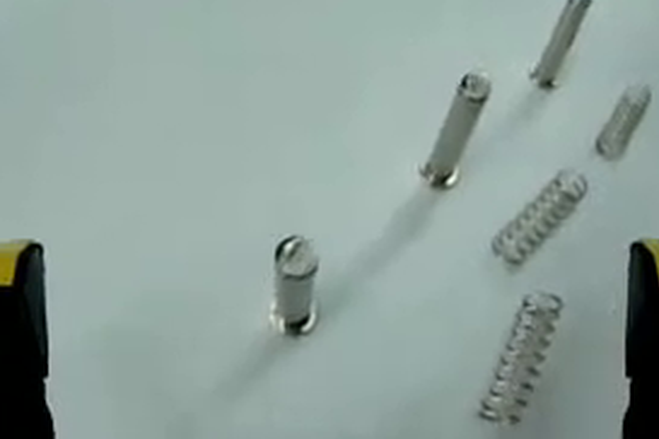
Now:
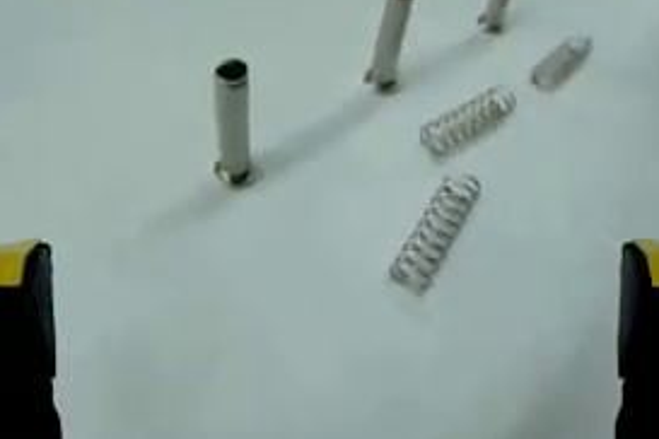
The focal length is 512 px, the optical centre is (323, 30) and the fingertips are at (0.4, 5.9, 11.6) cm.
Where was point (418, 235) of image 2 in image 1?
[502, 366]
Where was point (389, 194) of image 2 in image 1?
[465, 320]
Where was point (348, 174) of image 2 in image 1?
[413, 297]
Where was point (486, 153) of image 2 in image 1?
[560, 251]
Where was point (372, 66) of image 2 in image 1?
[431, 160]
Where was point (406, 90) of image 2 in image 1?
[465, 179]
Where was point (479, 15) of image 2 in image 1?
[531, 70]
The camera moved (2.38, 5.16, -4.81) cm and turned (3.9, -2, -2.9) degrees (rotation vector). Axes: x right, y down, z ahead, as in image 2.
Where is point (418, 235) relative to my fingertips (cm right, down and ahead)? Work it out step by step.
Match in image 1: (502, 366)
Lens distortion: too large to triangulate
Estimated depth ≈ 18.3 cm
Right of the camera ≈ 3.6 cm
Down from the camera ≈ 7.9 cm
Offset = (right, down, depth) − fingertips = (3.6, 7.9, 18.3) − (0.4, 5.9, 11.6) = (3.2, 2.0, 6.7) cm
Between the fingers? no
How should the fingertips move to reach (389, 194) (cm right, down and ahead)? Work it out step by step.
Match in image 1: (465, 320)
Lens distortion: too large to triangulate
Estimated depth ≈ 19.9 cm
Right of the camera ≈ 2.7 cm
Down from the camera ≈ 6.6 cm
Offset = (right, down, depth) − fingertips = (2.7, 6.6, 19.9) − (0.4, 5.9, 11.6) = (2.3, 0.7, 8.3) cm
Between the fingers? no
